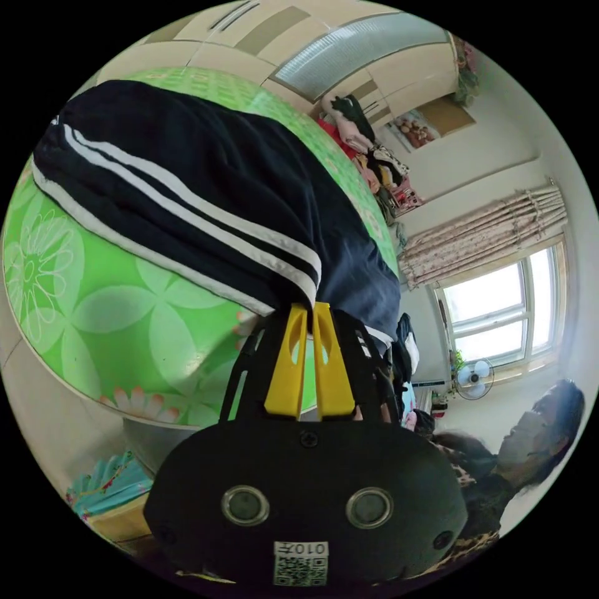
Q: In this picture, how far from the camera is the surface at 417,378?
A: Approx. 239.2 cm.
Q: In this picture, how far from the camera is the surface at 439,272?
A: Approx. 176.5 cm.
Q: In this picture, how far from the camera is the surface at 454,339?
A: Approx. 218.5 cm.
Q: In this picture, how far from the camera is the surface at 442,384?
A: Approx. 204.0 cm.
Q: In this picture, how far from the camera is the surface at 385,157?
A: Approx. 135.4 cm.
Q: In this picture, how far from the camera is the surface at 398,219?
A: Approx. 192.3 cm.
